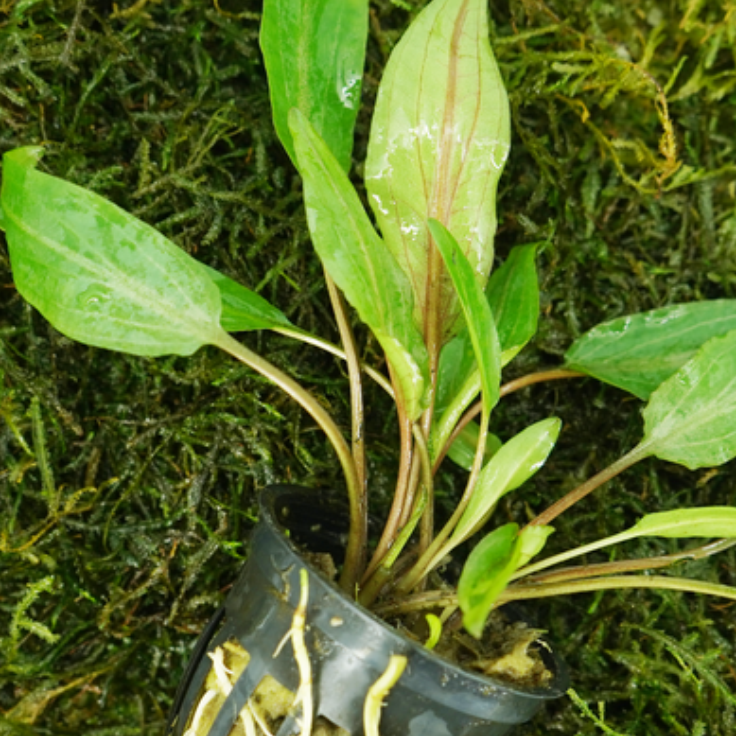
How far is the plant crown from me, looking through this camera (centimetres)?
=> 20.2
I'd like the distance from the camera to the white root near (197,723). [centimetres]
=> 19.4
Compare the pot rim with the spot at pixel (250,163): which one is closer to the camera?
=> pot rim
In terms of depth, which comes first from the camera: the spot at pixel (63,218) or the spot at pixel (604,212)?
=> spot at pixel (63,218)
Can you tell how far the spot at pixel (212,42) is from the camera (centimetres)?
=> 22.3
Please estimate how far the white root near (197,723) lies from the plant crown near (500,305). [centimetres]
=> 7.9
